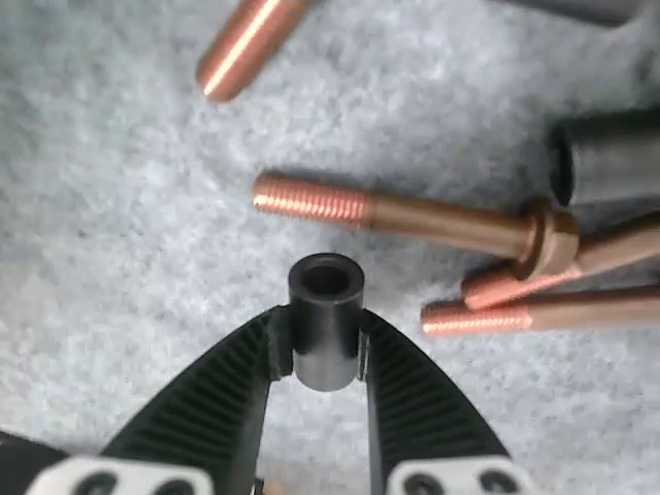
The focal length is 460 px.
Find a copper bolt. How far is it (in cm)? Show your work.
Pixel: (539, 239)
Edges: (301, 217), (577, 243)
Apparent size = sqrt((577 - 301)^2 + (243 - 217)^2) = 277 px
Physical size: about 6.4 cm
Distance from the camera = focal length * physical size / apparent size = 460 * 6.4 / 277 = 10.6 cm
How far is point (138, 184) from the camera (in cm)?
12.0
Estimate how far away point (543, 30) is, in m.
0.09
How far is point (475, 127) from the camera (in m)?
0.10
